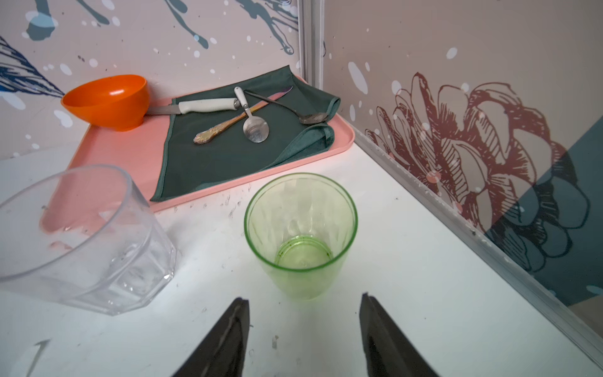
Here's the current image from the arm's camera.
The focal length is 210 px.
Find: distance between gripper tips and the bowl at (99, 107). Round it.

around 38 cm

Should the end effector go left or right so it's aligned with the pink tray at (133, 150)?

left

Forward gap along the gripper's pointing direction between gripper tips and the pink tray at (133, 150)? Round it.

around 24 cm

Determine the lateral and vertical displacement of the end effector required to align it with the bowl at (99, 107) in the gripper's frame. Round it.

left by 29 cm, then up by 5 cm

